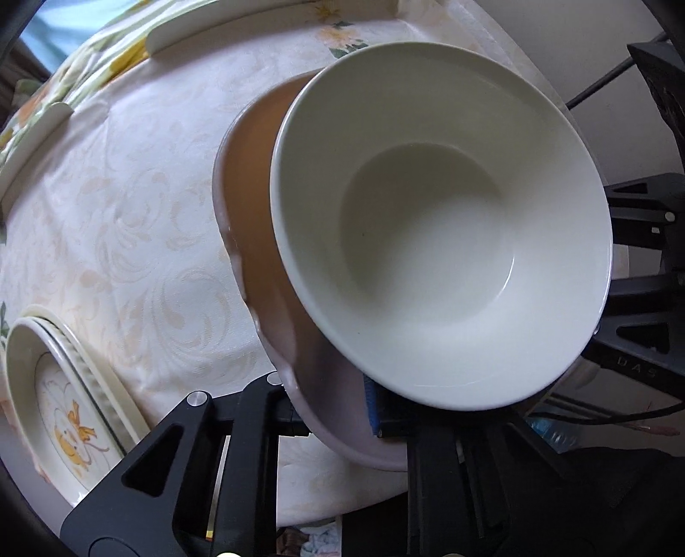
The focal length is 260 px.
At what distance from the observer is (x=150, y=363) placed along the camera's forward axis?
131mm

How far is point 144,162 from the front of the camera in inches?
5.91

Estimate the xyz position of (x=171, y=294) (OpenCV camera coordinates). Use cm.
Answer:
(-10.9, 1.9, 14.1)

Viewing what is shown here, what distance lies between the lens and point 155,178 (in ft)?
0.492

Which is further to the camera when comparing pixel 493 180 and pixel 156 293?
pixel 156 293

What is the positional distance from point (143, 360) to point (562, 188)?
0.259m

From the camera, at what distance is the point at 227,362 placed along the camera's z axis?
0.453ft

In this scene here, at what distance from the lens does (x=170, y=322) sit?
138 millimetres

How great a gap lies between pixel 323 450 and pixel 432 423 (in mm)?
110

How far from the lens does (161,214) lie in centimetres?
14.7

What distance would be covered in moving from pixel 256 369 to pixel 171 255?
91 mm

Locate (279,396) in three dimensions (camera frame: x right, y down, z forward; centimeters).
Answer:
(-2.1, 4.2, 7.6)

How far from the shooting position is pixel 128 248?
0.460ft

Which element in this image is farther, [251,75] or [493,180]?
[251,75]

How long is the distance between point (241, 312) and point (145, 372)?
8.7 cm

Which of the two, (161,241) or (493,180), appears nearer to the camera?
(493,180)

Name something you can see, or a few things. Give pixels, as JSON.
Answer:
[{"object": "brown tray", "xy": [253, 205]}]

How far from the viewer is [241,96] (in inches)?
6.69
